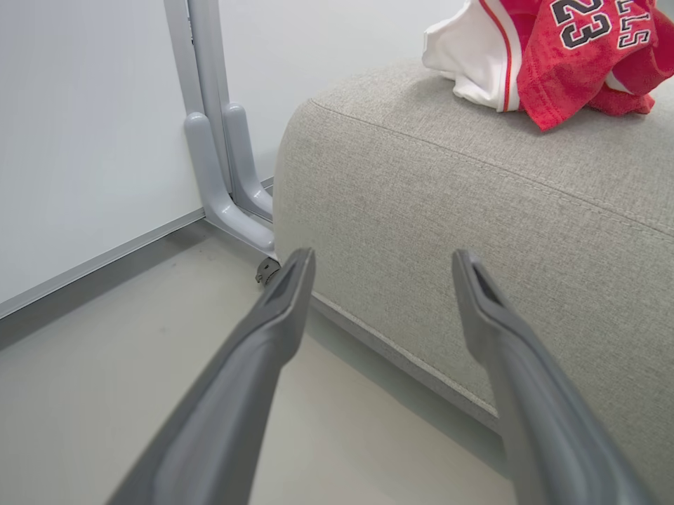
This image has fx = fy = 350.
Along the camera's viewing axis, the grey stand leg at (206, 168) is 57.0 cm out.
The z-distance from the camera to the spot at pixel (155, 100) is 47.7 cm.
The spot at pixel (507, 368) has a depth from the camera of 6.8 cm.
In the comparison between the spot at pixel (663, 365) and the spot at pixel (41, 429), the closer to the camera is the spot at pixel (663, 365).
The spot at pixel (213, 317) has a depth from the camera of 52.9 cm.
